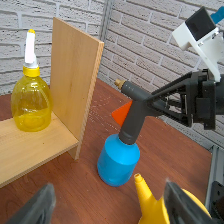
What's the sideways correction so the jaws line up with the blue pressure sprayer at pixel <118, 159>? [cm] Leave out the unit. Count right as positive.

1.7

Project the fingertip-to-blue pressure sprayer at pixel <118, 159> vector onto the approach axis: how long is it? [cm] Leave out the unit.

16.8

